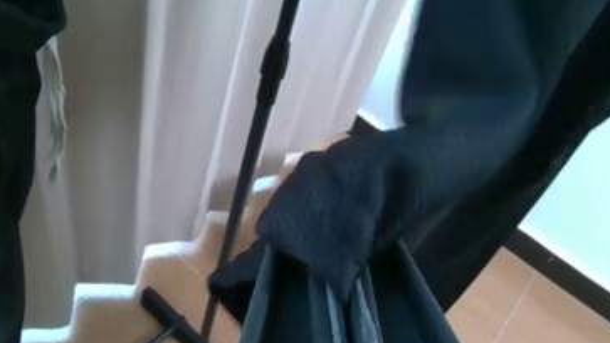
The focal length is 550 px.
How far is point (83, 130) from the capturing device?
91.2 centimetres

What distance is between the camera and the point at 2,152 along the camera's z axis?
36.2cm

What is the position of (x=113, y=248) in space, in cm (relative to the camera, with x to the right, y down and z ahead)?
(-42.2, 16.8, 118.5)

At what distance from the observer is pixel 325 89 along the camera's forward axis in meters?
1.655

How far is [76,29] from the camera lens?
775mm

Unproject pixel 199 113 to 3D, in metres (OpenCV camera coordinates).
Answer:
(-0.222, -0.119, 1.154)

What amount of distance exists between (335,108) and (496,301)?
0.785 meters

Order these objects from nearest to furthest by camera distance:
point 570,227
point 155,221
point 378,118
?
point 155,221 < point 570,227 < point 378,118

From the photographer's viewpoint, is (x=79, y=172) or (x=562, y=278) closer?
(x=79, y=172)

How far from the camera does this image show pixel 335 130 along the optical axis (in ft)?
6.454

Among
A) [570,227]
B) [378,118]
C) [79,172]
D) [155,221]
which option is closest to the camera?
[79,172]

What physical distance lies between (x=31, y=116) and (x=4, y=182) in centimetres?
5.4

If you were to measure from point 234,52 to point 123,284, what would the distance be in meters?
0.651

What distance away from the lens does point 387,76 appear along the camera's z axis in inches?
73.67

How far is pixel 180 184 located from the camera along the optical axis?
129.6cm

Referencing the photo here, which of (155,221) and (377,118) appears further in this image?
(377,118)

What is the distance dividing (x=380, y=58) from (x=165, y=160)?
894 millimetres

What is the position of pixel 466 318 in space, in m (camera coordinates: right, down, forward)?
(0.460, 0.422, 1.556)

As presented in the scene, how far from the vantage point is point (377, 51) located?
1.786m

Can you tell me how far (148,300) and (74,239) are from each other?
0.277m

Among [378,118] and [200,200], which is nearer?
[200,200]

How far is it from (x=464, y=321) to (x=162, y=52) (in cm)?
110.3

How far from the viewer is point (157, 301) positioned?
131.1 cm
